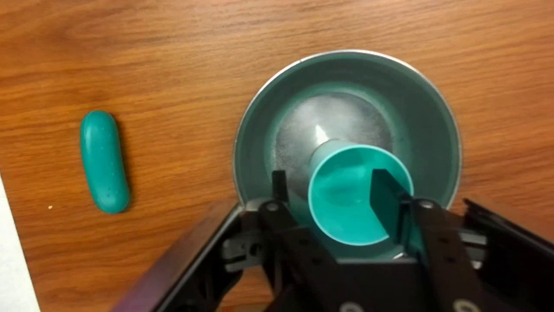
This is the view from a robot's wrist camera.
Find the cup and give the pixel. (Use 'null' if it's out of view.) <342, 207>
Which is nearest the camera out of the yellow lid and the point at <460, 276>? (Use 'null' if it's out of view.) null
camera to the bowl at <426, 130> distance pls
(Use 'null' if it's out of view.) 7.1 inches
